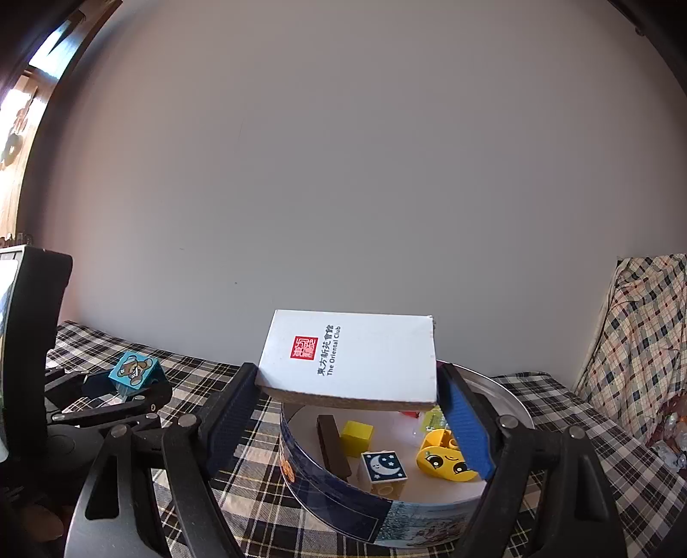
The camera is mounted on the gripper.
[request] Farther one, the point at (255, 377) or the point at (206, 363)?
[reply] The point at (206, 363)
[request] Depth estimate for the point at (286, 476), please.
[reply] 18.7 centimetres
[request] What's the as-the-crow-flies distance from the point at (206, 363) to the point at (308, 184)?
[reply] 33.6 centimetres
[request] how about the point at (403, 274), is it farther than 89 centimetres from the camera
Write 1 for yes and 0 for no.
[reply] 0
[request] I need the actual distance from the point at (255, 377) to the point at (325, 185), not the on-screen one.
[reply] 34.5 centimetres
[request] Camera distance of the point at (568, 260)?
[reply] 40.9 centimetres
[request] The point at (308, 184) is how far from the camera?
[reply] 38.0 centimetres
